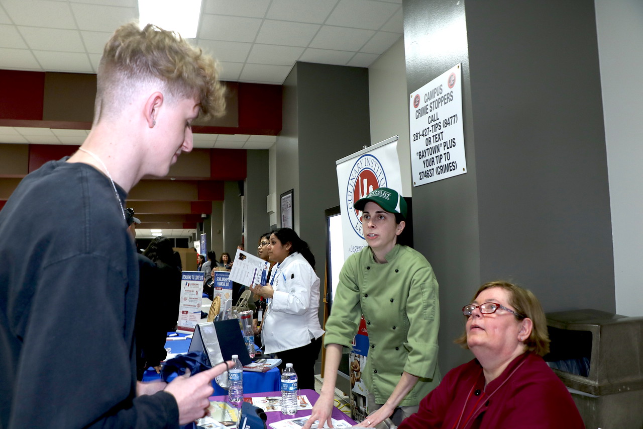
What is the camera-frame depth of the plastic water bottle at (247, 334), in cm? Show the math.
Opposite edges: (246, 310), (250, 358)
Real span across the line of sight ~ 32.1 cm
Span in pixels = sqrt((250 - 246)**2 + (358 - 310)**2) = 48 px
Focal length ~ 460 px
Depth = focal length * real span / span in pixels = 460 * 32.1 / 48 = 307.6 cm
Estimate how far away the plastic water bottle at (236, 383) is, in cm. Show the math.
Opposite edges: (235, 354), (235, 405)
Real span across the line of sight ~ 23.6 cm
Span in pixels = 405 - 354 = 51 px
Depth = focal length * real span / span in pixels = 460 * 23.6 / 51 = 212.9 cm
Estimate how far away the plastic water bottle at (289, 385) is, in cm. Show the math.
Opposite edges: (289, 363), (289, 414)
Real span across the line of sight ~ 22.2 cm
Span in pixels = 414 - 363 = 51 px
Depth = focal length * real span / span in pixels = 460 * 22.2 / 51 = 200.2 cm
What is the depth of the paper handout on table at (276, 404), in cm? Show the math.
Opposite edges: (244, 401), (308, 398)
Real span across the line of sight ~ 28.6 cm
Span in pixels = sqrt((308 - 244)**2 + (401 - 398)**2) = 64 px
Depth = focal length * real span / span in pixels = 460 * 28.6 / 64 = 205.6 cm
